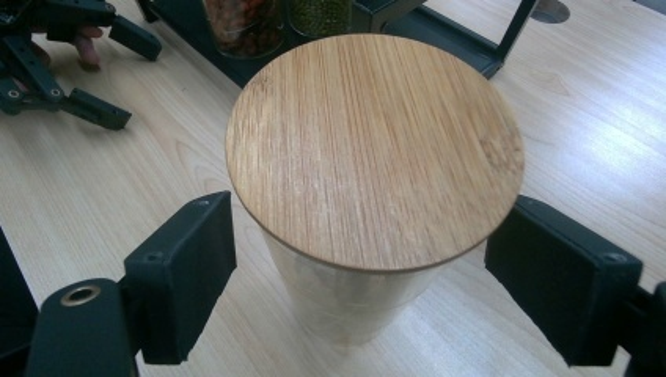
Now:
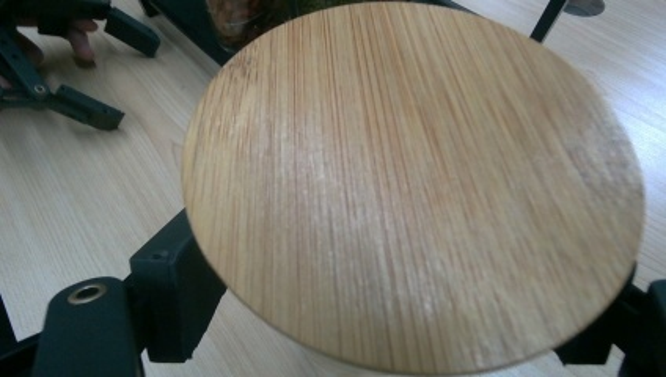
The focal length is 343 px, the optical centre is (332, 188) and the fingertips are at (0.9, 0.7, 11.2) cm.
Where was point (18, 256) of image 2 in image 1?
[38, 245]
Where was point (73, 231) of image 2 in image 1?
[88, 222]
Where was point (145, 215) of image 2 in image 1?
[154, 207]
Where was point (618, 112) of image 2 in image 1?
[578, 111]
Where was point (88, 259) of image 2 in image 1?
[104, 247]
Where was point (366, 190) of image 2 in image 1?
[349, 167]
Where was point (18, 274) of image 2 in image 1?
[39, 260]
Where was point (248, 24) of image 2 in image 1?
[245, 31]
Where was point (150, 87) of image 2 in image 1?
[152, 89]
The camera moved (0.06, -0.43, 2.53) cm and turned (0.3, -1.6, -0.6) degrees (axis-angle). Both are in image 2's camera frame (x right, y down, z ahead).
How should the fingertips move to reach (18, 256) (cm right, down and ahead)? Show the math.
Match in image 1: (38, 245)
Lens distortion: small
Corrected for the turn = (38, 245) rotated by (-0.3, 1.6, 0.6) degrees = (53, 243)
Parallax in x = 53 − 18 = 35 px
Pixels from centre = 53 − 332 = -279 px
Depth = (focal length × move right − pixels from centre × move ahead) / parallax = (343 × 0.06 − (-279) × 2.53) / 35 = (20.58 − (-705.87)) / 35 = 726.45 / 35 = 20.8 cm
Right of the camera ≈ -19.3 cm
Down from the camera ≈ 4.2 cm
Offset = (right, down, depth) − fingertips = (-19.3, 4.2, 20.8) − (0.9, 0.7, 11.2) = (-20.2, 3.5, 9.6) cm
Between the fingers? no
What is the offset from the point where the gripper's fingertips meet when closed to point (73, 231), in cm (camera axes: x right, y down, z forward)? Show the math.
Match in image 1: (88, 222)
Lens distortion: small
Corrected for the turn = (88, 222) rotated by (-0.3, 1.6, 0.6) degrees = (102, 221)
Parallax in x = 102 − 73 = 29 px
Pixels from centre = 102 − 332 = -230 px
Depth = (focal length × move right − pixels from centre × move ahead) / parallax = (343 × 0.06 − (-230) × 2.53) / 29 = (20.58 − (-581.9)) / 29 = 602.48 / 29 = 20.8 cm
Right of the camera ≈ -15.9 cm
Down from the camera ≈ 2.7 cm
Offset = (right, down, depth) − fingertips = (-15.9, 2.7, 20.8) − (0.9, 0.7, 11.2) = (-16.8, 2.0, 9.6) cm
Between the fingers? no
